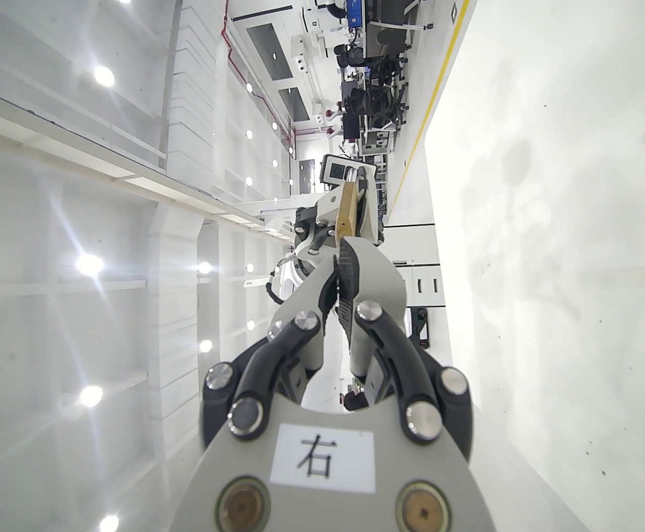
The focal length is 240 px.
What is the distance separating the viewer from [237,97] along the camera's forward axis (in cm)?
497.3

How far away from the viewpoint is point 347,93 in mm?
4378

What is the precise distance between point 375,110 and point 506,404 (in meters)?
4.706

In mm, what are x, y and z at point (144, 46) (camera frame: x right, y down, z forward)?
(-2815, -3144, 3266)

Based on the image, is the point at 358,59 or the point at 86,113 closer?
the point at 86,113

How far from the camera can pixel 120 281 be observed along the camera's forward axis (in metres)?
3.036

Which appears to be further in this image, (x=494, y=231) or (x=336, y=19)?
(x=336, y=19)

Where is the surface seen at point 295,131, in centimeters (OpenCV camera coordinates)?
(-90.3, -334.6, 651.7)

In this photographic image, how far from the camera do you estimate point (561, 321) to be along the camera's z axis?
0.713 ft

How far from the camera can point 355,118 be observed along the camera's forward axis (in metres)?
4.586

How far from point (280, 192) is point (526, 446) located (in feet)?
21.514

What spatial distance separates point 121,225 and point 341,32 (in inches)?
167.51

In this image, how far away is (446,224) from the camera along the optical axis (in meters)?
0.501

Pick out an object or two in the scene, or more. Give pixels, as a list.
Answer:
- padlock (347, 212)

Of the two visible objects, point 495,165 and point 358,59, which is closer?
point 495,165

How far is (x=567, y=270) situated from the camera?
0.205 metres

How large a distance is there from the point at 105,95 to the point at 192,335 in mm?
3587

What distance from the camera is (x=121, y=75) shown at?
299.9 cm
